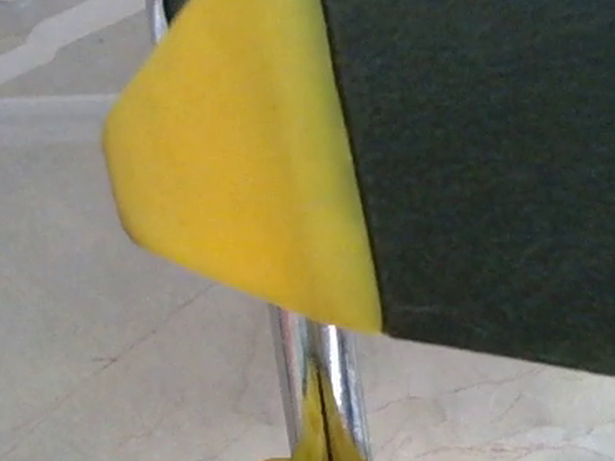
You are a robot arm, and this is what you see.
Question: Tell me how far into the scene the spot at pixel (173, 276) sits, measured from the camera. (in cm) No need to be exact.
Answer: 25

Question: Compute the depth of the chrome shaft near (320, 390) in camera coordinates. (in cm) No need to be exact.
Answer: 9

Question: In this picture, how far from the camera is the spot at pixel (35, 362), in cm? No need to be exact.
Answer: 22

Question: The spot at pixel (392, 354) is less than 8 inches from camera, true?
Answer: nope

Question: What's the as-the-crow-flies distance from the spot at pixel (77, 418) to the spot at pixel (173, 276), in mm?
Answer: 60

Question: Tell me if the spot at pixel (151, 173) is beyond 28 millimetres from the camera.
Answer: yep

